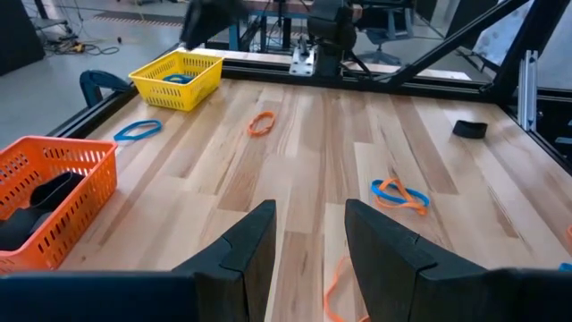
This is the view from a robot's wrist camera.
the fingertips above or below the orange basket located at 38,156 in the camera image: Below
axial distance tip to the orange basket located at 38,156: 223 mm
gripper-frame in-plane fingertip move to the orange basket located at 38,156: Left by 305 mm, then down by 53 mm
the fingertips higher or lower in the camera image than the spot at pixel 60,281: Higher
